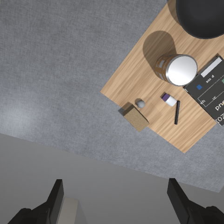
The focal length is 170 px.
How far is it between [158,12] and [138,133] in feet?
1.18

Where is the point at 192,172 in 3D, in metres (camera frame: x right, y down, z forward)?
(0.300, 0.226, 0.640)

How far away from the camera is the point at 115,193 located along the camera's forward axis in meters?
1.77

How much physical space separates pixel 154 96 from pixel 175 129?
0.458 ft

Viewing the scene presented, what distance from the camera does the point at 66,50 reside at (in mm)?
477

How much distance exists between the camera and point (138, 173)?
1687 millimetres

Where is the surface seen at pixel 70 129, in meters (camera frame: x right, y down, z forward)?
(-0.141, 0.059, 0.562)

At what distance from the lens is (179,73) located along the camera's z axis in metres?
0.40

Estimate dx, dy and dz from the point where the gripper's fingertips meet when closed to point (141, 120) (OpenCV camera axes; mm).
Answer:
(87, -44, 361)

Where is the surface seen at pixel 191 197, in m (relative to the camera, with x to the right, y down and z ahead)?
(0.836, 0.903, 1.817)

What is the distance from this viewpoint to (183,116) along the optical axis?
561 mm

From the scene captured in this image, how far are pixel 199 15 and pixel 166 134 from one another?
356 millimetres

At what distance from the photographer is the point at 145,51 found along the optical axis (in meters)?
0.49

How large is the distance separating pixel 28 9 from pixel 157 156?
601 mm

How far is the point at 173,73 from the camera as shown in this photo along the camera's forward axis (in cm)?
40.2

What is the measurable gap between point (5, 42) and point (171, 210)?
83.38 inches

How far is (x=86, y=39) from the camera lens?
0.47 meters

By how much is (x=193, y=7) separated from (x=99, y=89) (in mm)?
331

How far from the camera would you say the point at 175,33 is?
18.67 inches
